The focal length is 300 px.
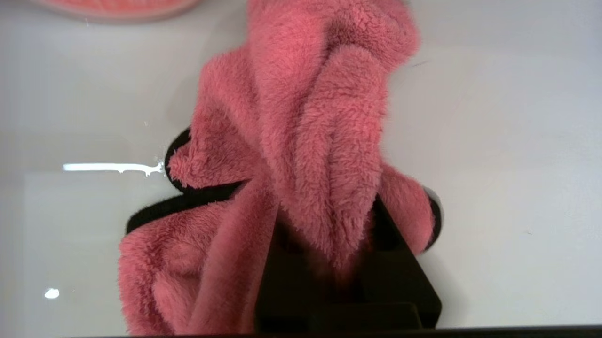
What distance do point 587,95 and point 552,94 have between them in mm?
28

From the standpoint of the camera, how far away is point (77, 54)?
141 millimetres

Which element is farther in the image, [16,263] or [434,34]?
[434,34]

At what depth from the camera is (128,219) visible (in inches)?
5.67

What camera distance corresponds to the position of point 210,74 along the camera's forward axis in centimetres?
13.5

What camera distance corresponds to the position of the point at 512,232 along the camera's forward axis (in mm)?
182

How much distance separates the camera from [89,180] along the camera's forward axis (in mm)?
140

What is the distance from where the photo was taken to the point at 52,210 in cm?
13.8

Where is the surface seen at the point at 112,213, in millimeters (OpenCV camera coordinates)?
(-89, 21, 142)

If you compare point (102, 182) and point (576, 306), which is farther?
point (576, 306)

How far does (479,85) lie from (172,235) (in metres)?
0.190

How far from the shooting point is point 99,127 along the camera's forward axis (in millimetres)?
141

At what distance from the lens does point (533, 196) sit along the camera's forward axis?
18.6 centimetres

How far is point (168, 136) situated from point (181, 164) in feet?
0.056

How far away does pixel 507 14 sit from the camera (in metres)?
0.186

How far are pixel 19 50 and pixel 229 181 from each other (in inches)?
4.42

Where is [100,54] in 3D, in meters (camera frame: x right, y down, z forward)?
(-0.095, -0.055, 0.142)

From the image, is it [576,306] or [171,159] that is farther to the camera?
[576,306]

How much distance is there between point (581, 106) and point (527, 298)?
129 mm

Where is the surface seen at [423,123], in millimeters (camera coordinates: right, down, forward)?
(70, -27, 175)

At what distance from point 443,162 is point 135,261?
167 millimetres
